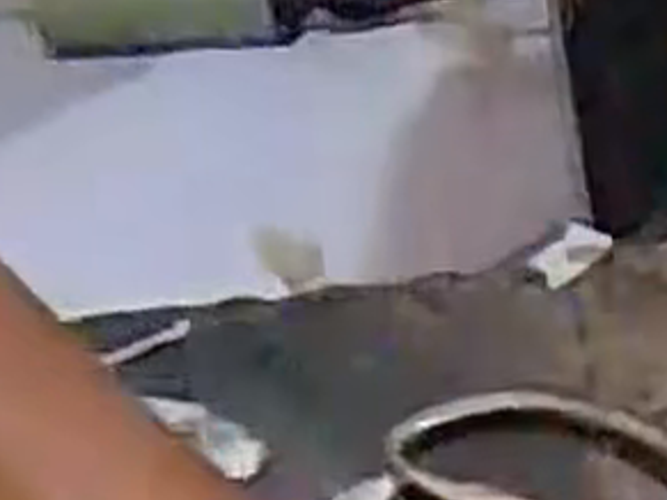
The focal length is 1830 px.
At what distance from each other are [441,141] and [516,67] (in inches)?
2.71

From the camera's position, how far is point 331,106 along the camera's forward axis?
1.156 metres

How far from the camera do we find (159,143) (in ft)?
3.894

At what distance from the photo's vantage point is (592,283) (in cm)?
44.2

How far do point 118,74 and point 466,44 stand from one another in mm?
226

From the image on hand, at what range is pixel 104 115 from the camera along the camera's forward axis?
1191mm

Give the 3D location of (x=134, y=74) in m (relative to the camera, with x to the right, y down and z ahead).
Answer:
(-0.124, -0.110, 1.195)

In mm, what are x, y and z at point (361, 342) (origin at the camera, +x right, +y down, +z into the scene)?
(7, 23, 460)

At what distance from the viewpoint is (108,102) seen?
1188mm

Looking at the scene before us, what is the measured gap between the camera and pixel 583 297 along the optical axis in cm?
44.4

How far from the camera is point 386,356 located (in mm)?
460

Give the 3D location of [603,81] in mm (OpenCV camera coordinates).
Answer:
(90, -56, 605)

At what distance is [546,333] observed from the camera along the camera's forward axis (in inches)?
17.64

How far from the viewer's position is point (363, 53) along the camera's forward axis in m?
1.142
